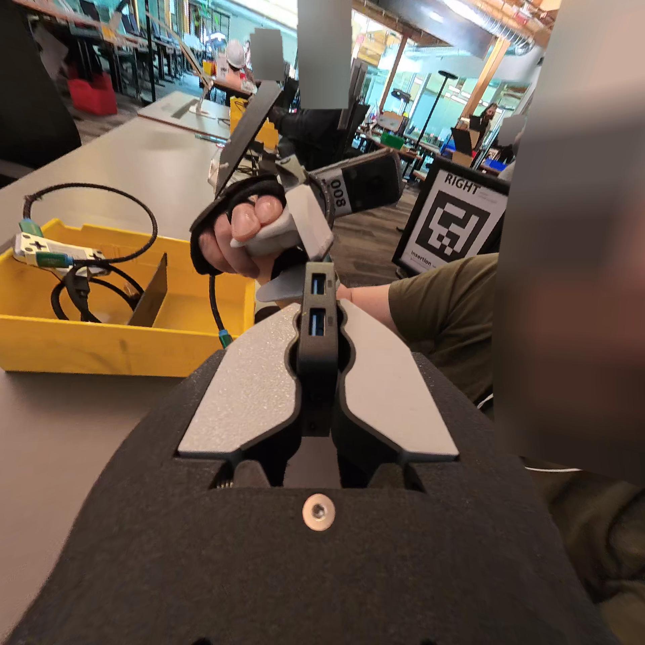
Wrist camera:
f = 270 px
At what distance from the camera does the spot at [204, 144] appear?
1.39 meters
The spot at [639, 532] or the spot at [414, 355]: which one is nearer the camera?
The spot at [414, 355]
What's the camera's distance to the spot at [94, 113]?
3.44 meters
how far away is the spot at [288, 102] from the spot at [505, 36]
4.63 meters
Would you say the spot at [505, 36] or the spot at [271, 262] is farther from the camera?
The spot at [505, 36]
